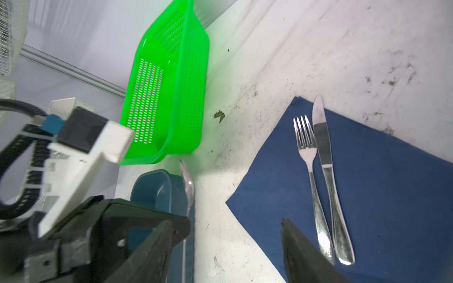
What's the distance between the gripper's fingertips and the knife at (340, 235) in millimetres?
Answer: 159 millimeters.
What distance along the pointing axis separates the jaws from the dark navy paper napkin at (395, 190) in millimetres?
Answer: 55 millimeters.
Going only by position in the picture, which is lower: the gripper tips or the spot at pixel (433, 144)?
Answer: The gripper tips.
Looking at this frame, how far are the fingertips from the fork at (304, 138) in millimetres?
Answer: 176 millimeters.
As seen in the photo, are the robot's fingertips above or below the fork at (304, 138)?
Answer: Below.
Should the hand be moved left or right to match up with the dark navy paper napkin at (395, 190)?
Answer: Right.
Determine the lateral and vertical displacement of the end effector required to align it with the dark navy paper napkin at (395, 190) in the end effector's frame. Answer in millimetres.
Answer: Right: 172 millimeters / down: 27 millimeters.
